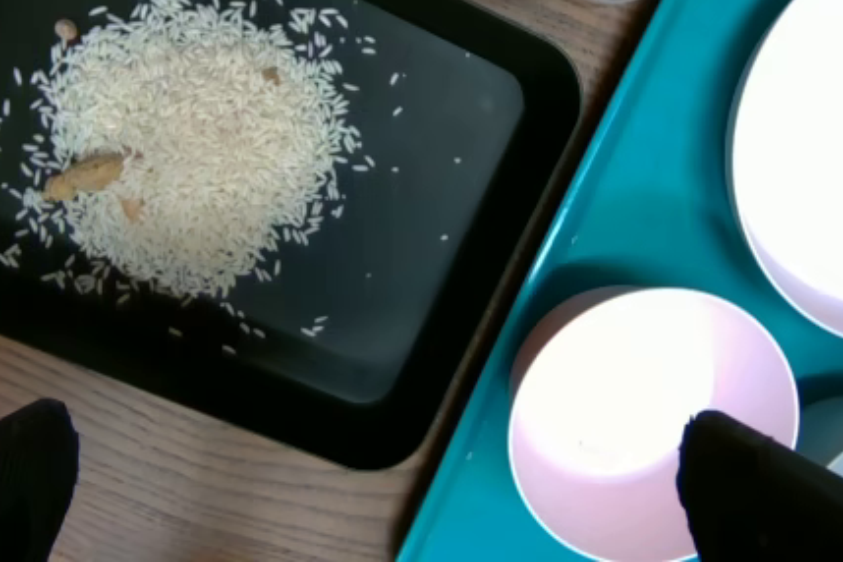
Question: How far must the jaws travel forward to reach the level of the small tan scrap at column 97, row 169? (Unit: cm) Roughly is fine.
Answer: Looks like 18 cm.

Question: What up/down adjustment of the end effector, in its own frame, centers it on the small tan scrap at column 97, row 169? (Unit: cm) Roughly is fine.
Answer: Shift 3 cm down.

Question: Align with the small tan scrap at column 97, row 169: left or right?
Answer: I'm going with left.

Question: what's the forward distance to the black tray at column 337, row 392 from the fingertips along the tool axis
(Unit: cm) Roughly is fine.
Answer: That'd be 16 cm.

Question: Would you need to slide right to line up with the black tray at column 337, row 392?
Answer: no

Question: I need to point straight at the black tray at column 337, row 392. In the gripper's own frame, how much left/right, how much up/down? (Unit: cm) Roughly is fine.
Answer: The gripper should go 2 cm left and 13 cm down.

